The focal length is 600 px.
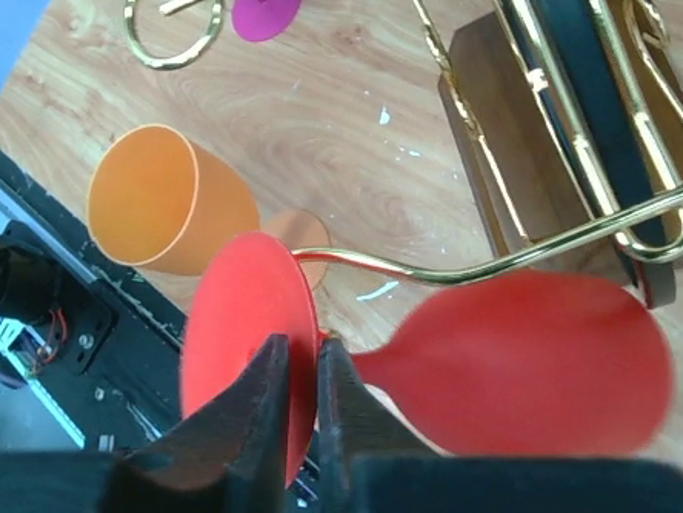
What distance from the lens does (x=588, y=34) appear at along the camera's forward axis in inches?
5.79

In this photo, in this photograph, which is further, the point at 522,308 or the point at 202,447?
the point at 522,308

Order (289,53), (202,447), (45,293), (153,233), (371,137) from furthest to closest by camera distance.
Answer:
1. (45,293)
2. (289,53)
3. (371,137)
4. (153,233)
5. (202,447)

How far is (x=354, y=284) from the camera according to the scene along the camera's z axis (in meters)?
0.450

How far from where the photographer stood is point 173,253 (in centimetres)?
32.2

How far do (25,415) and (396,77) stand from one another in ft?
1.562

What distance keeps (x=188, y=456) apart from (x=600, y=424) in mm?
129

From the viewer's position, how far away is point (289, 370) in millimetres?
128

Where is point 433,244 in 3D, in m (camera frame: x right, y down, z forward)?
(0.065, -0.009, 0.429)

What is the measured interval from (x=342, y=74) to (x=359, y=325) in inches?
8.17

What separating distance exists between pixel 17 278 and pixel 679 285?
524 millimetres

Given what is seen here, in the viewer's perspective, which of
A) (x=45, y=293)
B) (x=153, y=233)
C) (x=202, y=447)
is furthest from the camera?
(x=45, y=293)

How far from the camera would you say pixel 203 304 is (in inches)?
7.22

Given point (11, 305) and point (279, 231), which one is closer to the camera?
point (279, 231)

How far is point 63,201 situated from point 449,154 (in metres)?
0.408

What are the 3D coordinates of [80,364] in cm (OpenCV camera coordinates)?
(-24.3, 10.0, 54.9)

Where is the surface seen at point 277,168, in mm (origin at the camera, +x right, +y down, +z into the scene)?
(-54, -73, 504)

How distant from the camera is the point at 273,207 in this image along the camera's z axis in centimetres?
49.8

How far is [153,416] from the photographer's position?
0.502 meters

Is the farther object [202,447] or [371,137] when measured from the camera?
[371,137]

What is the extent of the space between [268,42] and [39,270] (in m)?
0.300

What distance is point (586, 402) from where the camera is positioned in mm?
166

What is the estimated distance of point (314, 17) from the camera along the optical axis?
1.707ft
